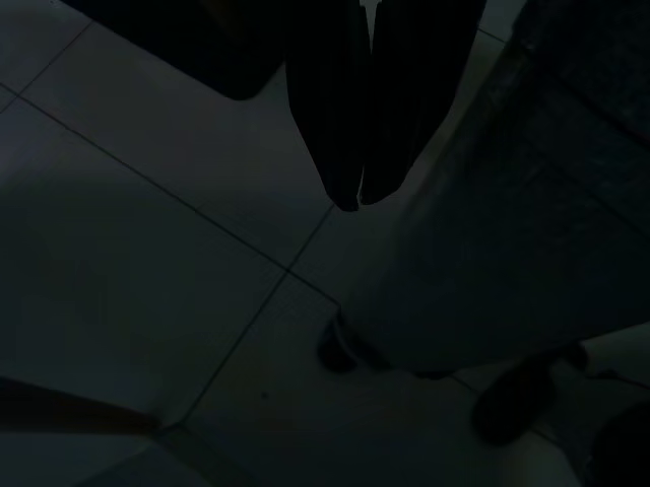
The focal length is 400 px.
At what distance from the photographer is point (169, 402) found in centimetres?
55.0

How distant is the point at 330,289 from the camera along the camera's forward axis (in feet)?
1.93

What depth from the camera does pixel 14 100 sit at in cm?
73.9

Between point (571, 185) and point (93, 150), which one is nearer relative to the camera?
point (571, 185)

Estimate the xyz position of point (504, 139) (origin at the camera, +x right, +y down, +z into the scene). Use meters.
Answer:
(0.041, -0.026, 0.093)

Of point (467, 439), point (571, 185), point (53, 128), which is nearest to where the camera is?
point (571, 185)

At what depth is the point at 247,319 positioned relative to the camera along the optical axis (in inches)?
22.77

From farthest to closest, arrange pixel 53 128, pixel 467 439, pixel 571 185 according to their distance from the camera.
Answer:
pixel 53 128, pixel 467 439, pixel 571 185

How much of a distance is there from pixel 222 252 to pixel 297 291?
0.424 feet

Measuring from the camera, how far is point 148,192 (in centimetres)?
65.0

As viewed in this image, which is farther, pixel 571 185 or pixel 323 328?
pixel 323 328

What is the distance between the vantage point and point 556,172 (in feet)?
0.29

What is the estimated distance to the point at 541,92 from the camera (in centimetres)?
8.2

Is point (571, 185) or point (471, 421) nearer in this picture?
point (571, 185)

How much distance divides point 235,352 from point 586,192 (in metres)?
0.54

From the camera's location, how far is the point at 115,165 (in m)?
0.68

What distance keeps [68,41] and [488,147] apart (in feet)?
3.06

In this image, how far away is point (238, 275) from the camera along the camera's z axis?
0.60 m

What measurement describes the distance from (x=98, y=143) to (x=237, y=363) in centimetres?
45.0

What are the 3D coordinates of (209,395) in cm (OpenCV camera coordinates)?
(-16.2, 19.6, 55.4)

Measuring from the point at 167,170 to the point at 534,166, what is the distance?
650mm

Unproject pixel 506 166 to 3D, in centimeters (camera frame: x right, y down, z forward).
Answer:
(4.3, -2.1, 9.6)

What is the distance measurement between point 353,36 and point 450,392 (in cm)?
54.0
